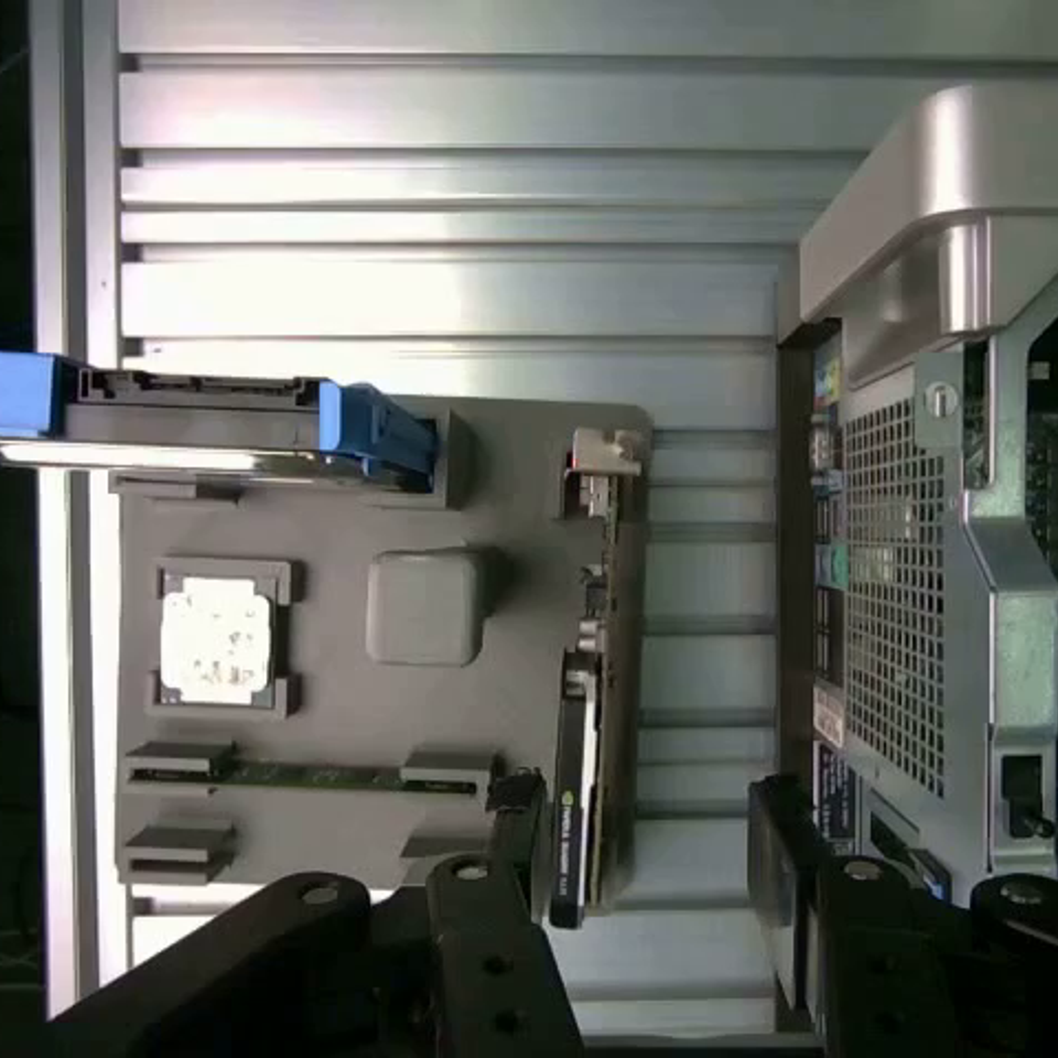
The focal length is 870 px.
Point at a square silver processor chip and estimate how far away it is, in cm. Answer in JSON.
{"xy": [217, 622], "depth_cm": 34.6}
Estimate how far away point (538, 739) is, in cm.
36.5
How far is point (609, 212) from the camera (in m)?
0.366
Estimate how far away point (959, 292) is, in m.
0.209
